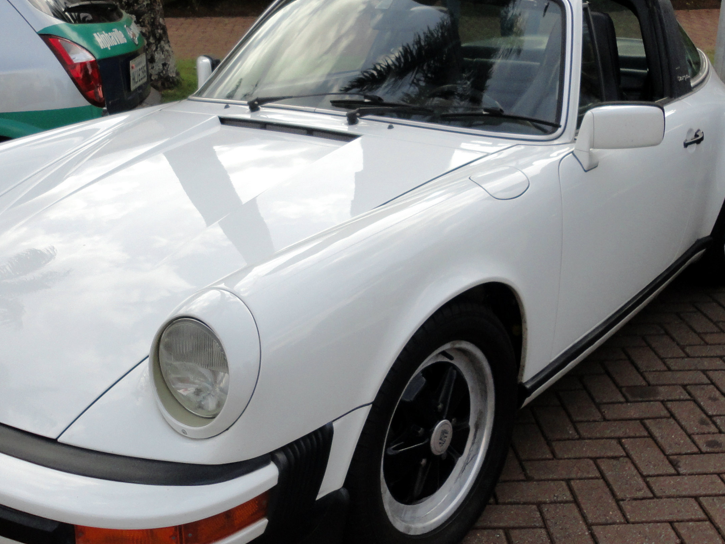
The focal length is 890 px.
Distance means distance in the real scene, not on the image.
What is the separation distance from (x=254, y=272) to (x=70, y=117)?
2679 mm

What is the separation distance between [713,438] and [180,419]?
2.10 metres

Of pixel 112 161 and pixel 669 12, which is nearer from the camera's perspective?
pixel 112 161

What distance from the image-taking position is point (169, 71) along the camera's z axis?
734cm

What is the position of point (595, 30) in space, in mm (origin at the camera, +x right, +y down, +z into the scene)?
(843, -877, 3210)

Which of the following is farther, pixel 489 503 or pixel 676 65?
pixel 676 65

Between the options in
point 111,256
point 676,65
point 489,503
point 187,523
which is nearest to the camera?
point 187,523

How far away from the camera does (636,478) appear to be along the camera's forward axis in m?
2.95

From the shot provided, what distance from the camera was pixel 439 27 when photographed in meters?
3.16

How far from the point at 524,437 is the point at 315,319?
1525 millimetres

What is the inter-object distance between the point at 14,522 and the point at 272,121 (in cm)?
168

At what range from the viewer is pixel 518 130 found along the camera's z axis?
290 cm

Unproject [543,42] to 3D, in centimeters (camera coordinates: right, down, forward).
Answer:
(62, -79, 304)

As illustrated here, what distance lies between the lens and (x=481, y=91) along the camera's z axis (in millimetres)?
3029

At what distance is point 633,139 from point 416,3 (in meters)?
1.01

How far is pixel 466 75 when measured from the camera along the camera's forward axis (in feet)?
10.1

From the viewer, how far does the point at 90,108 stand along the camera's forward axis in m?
4.27

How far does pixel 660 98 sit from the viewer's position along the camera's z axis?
360cm

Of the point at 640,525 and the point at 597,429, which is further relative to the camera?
the point at 597,429

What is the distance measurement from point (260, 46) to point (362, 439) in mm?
1943

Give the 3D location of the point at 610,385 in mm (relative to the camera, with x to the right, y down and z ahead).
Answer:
(971, 440, 3539)

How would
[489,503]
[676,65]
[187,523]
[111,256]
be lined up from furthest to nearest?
[676,65]
[489,503]
[111,256]
[187,523]

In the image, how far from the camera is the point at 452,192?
243cm
